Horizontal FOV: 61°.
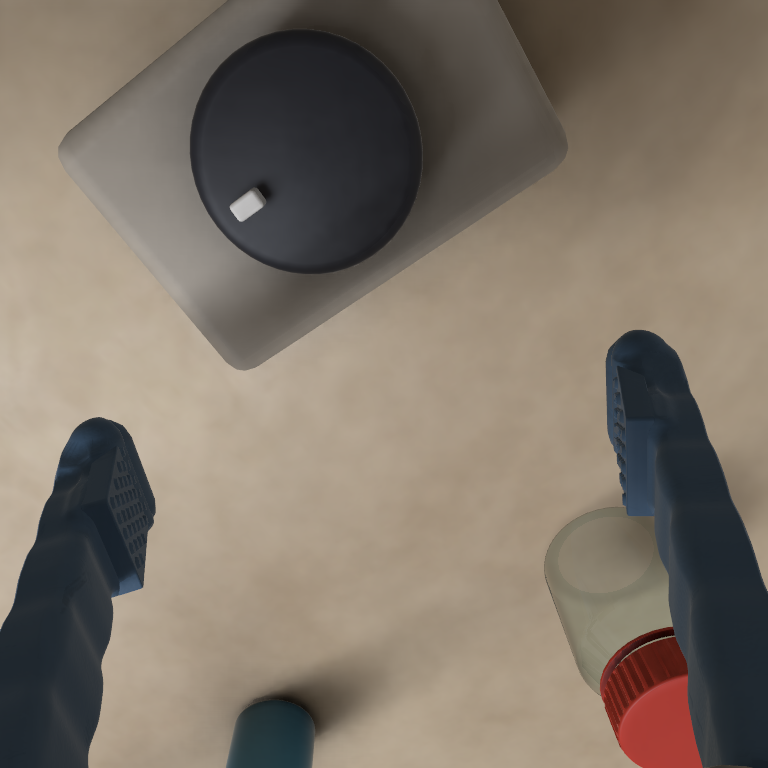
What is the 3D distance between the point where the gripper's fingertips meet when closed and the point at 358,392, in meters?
0.125

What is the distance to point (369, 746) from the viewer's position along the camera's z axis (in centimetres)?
39.9

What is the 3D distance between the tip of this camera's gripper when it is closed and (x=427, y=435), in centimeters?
13.7

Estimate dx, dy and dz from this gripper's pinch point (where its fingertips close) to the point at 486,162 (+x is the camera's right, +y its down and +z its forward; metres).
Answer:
(0.033, -0.076, 0.012)

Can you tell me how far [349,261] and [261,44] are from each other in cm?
5.6

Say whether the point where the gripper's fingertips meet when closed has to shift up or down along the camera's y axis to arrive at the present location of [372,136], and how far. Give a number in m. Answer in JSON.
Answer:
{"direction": "up", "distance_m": 0.073}

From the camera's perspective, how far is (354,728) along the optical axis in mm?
392

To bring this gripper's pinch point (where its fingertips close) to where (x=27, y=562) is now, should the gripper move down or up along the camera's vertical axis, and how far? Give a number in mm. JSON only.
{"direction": "down", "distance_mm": 23}

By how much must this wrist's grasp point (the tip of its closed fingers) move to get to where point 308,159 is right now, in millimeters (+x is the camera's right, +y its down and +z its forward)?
(-16, -68, -13)

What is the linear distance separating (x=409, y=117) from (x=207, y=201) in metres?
0.056

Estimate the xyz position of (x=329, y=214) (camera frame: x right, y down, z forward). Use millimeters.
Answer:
(-14, -44, 169)

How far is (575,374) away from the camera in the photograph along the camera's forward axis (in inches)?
11.78

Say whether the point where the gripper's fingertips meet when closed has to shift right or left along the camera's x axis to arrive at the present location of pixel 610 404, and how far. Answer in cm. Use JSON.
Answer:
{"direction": "right", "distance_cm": 6.2}

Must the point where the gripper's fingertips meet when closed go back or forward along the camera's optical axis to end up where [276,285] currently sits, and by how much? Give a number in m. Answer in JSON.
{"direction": "forward", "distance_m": 0.026}

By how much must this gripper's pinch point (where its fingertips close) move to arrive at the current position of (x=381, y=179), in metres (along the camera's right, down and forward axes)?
(0.003, -0.064, -0.010)

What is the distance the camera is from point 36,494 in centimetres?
31.9

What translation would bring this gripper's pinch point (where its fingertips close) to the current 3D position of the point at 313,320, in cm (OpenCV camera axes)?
(-1.9, -3.2, 3.2)

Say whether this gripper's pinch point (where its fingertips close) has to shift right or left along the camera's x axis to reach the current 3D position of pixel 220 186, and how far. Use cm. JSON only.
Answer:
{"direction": "left", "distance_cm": 3.8}

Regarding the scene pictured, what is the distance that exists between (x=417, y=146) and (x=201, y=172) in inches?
2.17

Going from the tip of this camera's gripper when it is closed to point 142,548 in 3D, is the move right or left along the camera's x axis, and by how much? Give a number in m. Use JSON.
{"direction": "left", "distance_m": 0.056}
